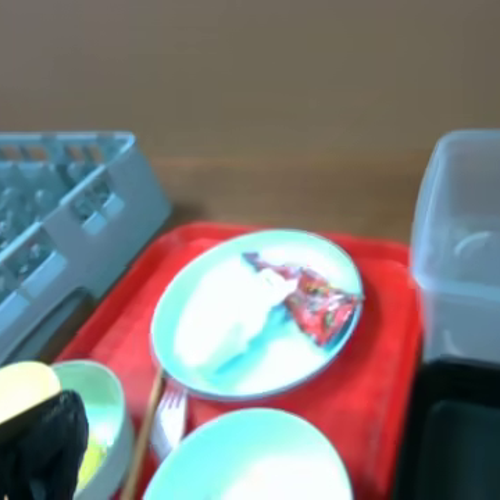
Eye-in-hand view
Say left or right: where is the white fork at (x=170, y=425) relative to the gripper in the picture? left
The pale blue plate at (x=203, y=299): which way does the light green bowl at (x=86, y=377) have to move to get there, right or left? right
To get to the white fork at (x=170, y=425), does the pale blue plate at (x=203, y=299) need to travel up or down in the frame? down
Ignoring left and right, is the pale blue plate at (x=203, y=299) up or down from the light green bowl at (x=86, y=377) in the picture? up
